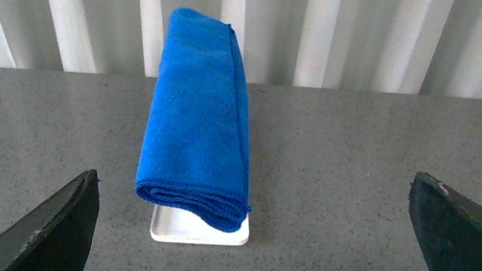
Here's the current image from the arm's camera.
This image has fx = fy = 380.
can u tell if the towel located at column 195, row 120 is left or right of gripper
Left.
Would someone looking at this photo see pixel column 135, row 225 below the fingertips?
Yes.
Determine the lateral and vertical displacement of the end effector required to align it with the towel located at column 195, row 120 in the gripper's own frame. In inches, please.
Left 1.1 inches; down 4.6 inches.
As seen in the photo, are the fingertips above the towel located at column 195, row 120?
No.
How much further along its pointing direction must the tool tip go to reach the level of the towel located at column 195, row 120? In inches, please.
8.7 inches.
